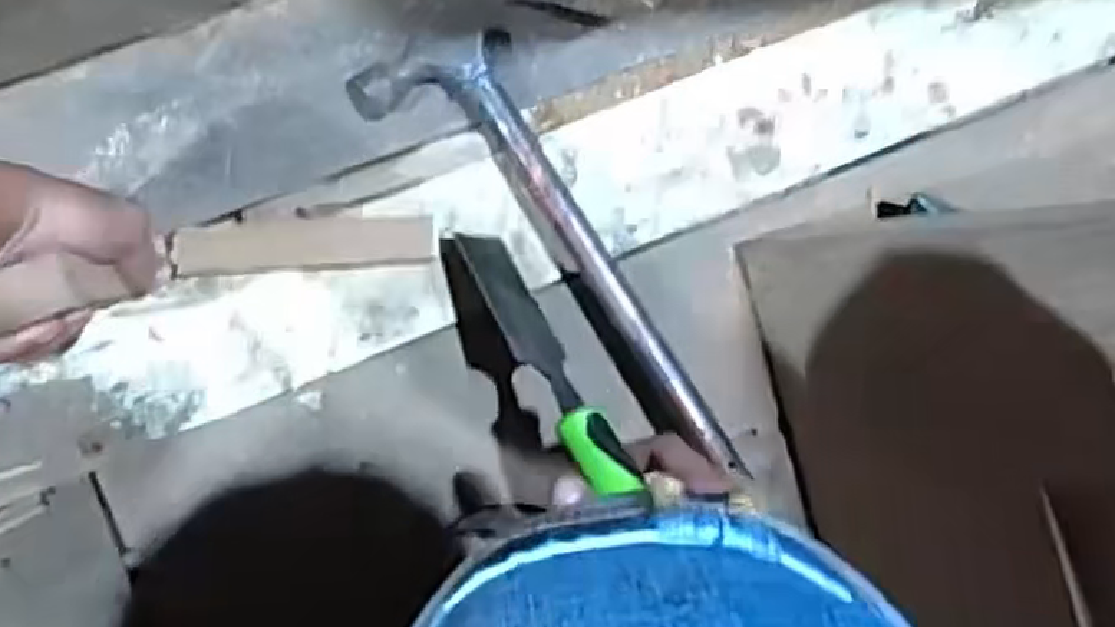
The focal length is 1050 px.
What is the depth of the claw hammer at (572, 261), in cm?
61.7
